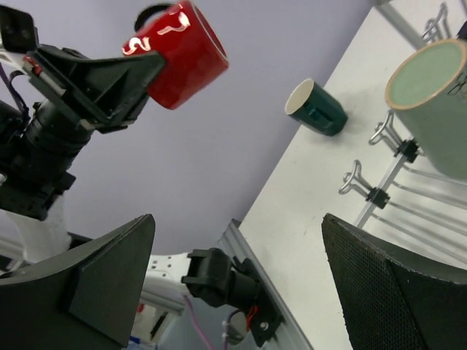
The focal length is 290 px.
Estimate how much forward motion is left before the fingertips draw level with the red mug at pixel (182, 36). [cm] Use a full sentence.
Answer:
The axial distance from the jaws to the red mug at pixel (182, 36) is 19.9 centimeters.
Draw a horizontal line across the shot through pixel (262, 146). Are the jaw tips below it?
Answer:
Yes.
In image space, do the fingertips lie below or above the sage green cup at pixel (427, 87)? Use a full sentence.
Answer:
In the image, the fingertips are below the sage green cup at pixel (427, 87).
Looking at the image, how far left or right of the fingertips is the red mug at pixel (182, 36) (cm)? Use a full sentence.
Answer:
Taken left-right from the claw, the red mug at pixel (182, 36) is located 5.3 centimeters to the left.
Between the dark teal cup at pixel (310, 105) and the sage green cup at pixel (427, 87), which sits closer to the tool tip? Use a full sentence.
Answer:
If you compare the dark teal cup at pixel (310, 105) and the sage green cup at pixel (427, 87), the one nearest the gripper jaws is the sage green cup.
